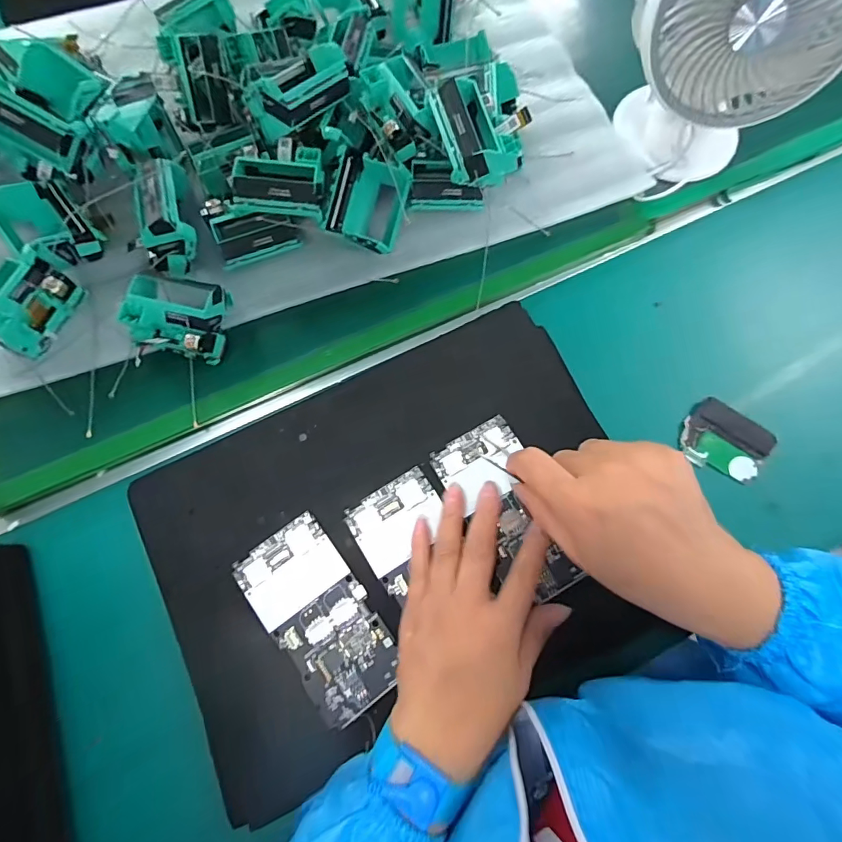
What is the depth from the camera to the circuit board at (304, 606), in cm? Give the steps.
Edges: (266, 538), (374, 705)
Physical size parallel to the image plane ≈ 13.6 cm
Size in pixels = sqrt((374 - 266)^2 + (705 - 538)^2) = 199 px
Focal length ≈ 470 px
Distance = focal length * physical size / size in pixels = 470 * 13.6 / 199 = 32.1 cm
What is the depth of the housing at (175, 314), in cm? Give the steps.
Edges: (118, 312), (225, 337)
Physical size parallel to the image plane ≈ 8.8 cm
Size in pixels = sqrt((225 - 118)^2 + (337 - 312)^2) = 110 px
Distance = focal length * physical size / size in pixels = 470 * 8.8 / 110 = 37.6 cm
